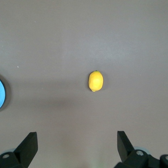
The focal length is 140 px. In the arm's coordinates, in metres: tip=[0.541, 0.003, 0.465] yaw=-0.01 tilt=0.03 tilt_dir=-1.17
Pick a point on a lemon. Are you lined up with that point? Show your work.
Lemon: at (96, 80)
Spot straight below the gripper: (82, 83)
Gap right in the picture ~ 0.060 m
Gap up in the picture ~ 0.020 m
Picture right, in the arm's axes = (cos(yaw), sin(yaw)) = (cos(-0.01), sin(-0.01)) = (1.000, -0.010)
Picture up, in the arm's axes = (-sin(yaw), cos(yaw)) = (0.010, 1.000)
Move = gap right * picture right + gap up * picture up = 0.060 * (1.000, -0.010) + 0.020 * (0.010, 1.000) = (0.060, 0.019) m
Target = tip + move = (0.541, 0.003) + (0.060, 0.019) = (0.601, 0.022) m
Distance to move = sqrt(0.060**2 + 0.019**2) = 0.063 m
Lined up (within 0.02 m)? 0.063 >= 0.02, so no
